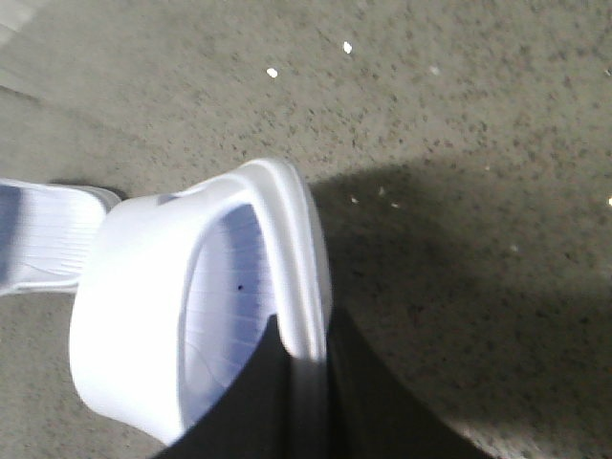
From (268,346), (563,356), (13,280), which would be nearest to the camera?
(268,346)

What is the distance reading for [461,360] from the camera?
181 mm

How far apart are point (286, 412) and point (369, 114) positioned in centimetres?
18.9

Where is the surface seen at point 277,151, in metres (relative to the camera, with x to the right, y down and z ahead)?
(-0.019, -0.041, 0.280)

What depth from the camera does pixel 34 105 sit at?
0.587m

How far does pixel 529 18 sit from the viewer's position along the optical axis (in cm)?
19.8

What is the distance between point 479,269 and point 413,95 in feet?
0.298

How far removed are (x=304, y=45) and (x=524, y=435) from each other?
232mm

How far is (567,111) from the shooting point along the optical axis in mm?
179

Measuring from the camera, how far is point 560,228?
0.171 metres

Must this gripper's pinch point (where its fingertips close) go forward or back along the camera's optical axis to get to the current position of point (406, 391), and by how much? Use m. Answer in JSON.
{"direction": "back", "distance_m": 0.038}

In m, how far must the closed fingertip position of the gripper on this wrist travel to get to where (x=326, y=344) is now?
0.023

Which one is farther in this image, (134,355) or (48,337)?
(48,337)

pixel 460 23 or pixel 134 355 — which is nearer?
pixel 134 355

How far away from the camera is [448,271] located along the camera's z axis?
193 mm

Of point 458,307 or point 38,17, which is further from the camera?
point 38,17

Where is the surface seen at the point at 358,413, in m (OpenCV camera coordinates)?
(0.007, 0.030, 0.072)

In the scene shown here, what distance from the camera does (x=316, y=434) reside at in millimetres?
93

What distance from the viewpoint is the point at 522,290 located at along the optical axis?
0.570ft

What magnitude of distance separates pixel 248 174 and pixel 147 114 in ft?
0.985

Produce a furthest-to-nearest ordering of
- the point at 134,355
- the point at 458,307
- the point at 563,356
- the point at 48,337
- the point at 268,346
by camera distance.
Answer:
the point at 48,337
the point at 458,307
the point at 563,356
the point at 134,355
the point at 268,346

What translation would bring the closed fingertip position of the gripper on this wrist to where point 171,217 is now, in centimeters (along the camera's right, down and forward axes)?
(-4.3, -3.2, 2.7)

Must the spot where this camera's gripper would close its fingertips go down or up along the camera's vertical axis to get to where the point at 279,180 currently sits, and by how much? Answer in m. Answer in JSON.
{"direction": "up", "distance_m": 0.042}

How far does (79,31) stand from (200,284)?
0.504 m

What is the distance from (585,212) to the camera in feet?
0.547

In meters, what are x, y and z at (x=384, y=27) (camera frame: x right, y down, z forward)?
(0.039, -0.101, 0.248)

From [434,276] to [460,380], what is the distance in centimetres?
4.1
